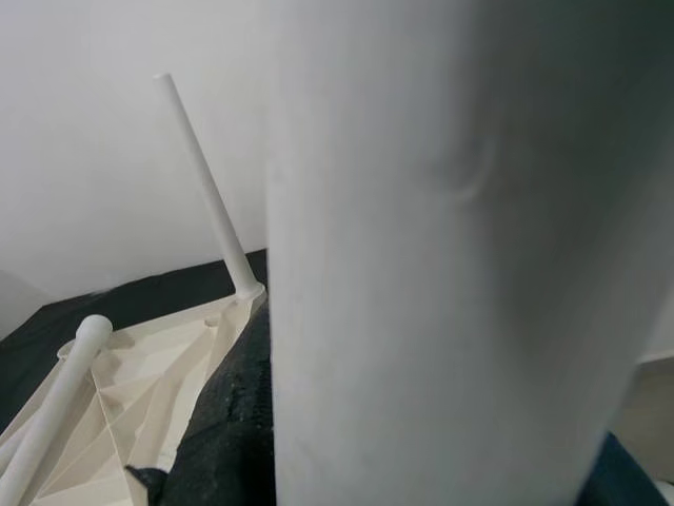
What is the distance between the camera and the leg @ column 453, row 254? 6.1 cm
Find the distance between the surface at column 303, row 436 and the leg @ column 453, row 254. 3.7 cm
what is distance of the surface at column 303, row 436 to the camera 6.8 cm
